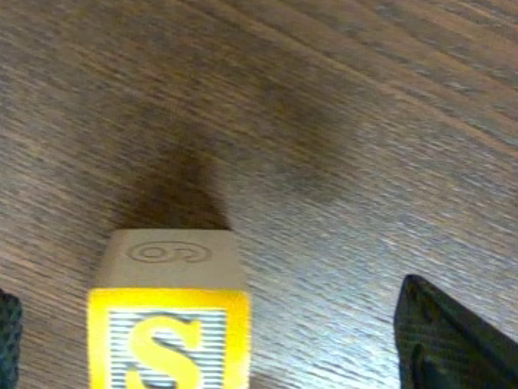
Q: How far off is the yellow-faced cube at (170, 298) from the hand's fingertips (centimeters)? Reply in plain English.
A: Approximately 1 cm.
